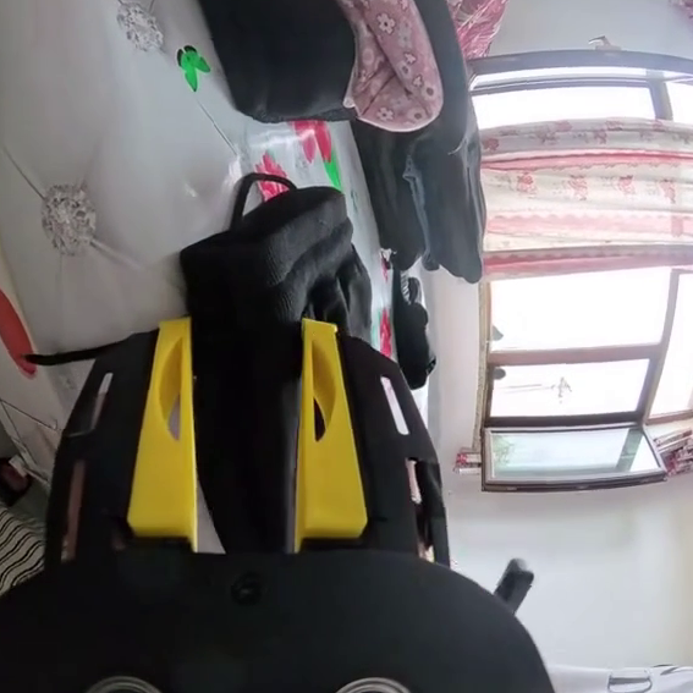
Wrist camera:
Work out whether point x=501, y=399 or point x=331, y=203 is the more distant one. point x=501, y=399
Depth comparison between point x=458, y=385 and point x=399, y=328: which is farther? point x=458, y=385
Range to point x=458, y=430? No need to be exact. 2.6 m
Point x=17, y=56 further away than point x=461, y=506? nope
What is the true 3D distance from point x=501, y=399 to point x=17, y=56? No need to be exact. 2.8 m
